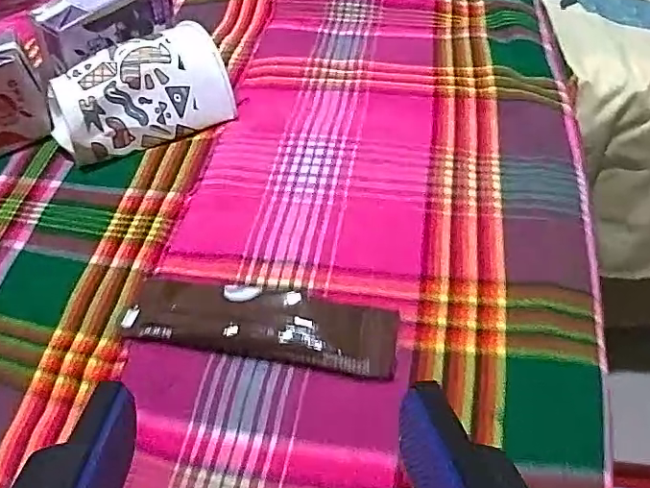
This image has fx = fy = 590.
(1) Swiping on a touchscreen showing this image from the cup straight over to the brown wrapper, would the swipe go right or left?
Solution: right
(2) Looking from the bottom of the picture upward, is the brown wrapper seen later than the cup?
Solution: no
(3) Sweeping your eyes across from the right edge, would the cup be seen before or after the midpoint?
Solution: after
